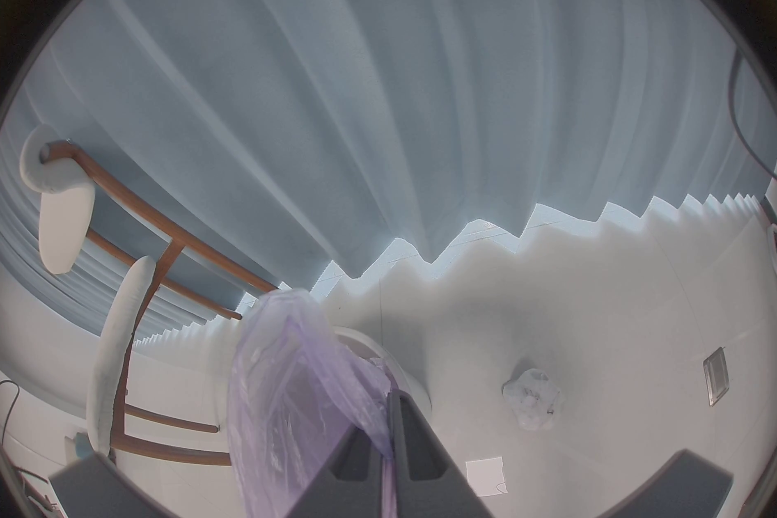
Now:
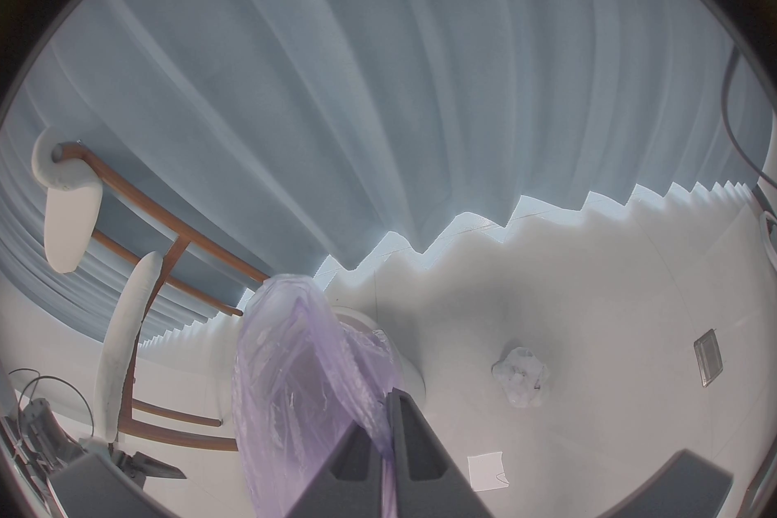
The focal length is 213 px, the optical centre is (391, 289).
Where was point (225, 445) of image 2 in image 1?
[220, 459]
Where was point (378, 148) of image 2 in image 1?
[389, 149]
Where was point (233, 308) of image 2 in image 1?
[232, 312]
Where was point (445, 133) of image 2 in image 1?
[460, 135]
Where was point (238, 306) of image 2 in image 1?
[237, 310]
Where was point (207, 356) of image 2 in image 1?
[205, 358]
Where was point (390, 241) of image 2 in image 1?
[398, 248]
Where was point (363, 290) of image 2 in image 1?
[367, 299]
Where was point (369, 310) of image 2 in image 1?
[372, 321]
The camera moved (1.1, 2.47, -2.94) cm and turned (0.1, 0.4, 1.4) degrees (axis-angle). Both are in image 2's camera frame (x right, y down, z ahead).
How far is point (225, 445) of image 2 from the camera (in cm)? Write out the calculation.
Same point in image 1: (220, 459)
Lens distortion: too large to triangulate
Estimated depth ≈ 31.3 cm
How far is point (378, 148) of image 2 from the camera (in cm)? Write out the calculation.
Same point in image 1: (389, 149)
Lens distortion: too large to triangulate
Estimated depth ≈ 30.1 cm
